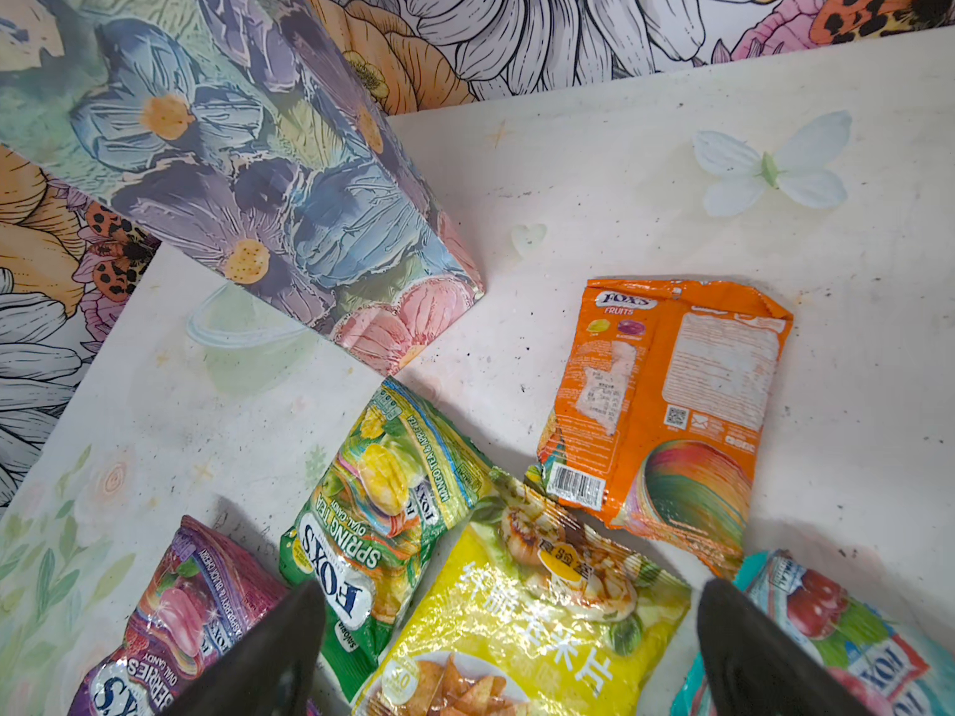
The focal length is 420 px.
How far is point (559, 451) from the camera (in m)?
0.259
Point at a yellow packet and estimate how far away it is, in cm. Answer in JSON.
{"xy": [546, 620], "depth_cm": 22.3}
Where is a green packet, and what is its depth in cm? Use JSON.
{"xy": [405, 480], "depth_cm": 28.3}
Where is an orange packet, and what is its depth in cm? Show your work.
Position in the image: (650, 438)
Endpoints: (630, 532), (707, 281)
Size in the image = √((707 − 630)² + (532 − 281)²) = 263 px
Real size ≈ 15.7 cm
Distance = focal length × real size ÷ size in the image = 420 × 15.7 ÷ 263 = 25.1 cm
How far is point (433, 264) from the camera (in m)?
0.310
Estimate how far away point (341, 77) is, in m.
0.238
